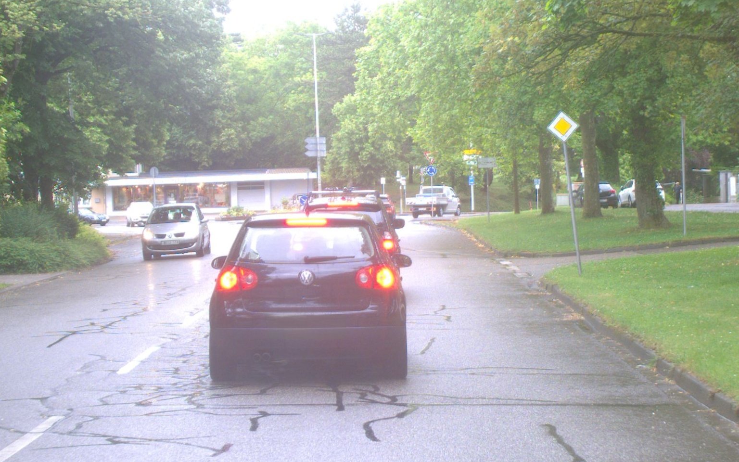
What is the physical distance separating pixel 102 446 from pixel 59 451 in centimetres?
29

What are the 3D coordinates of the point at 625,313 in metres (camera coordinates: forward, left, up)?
(20.49, -3.18, -1.01)

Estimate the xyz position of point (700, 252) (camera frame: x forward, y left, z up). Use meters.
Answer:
(32.75, -6.59, -0.43)

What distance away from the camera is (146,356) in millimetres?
16811

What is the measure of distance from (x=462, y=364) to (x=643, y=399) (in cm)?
337

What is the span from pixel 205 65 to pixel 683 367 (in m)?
34.8

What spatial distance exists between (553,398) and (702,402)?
123cm

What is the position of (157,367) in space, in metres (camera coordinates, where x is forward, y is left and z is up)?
(15.77, 2.03, -1.30)

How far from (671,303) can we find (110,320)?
7.58m

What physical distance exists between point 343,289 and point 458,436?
3.08 metres

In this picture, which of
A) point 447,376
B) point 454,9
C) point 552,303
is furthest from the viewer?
point 454,9

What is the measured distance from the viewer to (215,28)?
48062 mm

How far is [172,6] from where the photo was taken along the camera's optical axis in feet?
153

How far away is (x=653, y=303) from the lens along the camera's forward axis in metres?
22.0

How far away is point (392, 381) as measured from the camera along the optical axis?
1423cm

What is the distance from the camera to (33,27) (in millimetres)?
37693

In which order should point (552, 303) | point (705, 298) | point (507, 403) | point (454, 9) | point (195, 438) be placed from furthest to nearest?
1. point (454, 9)
2. point (552, 303)
3. point (705, 298)
4. point (507, 403)
5. point (195, 438)

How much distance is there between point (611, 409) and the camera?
40.3 feet

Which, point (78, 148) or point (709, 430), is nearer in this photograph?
point (709, 430)

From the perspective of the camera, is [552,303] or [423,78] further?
[423,78]

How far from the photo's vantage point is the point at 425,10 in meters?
61.5

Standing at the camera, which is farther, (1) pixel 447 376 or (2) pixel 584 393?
(1) pixel 447 376

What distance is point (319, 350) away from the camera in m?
13.6
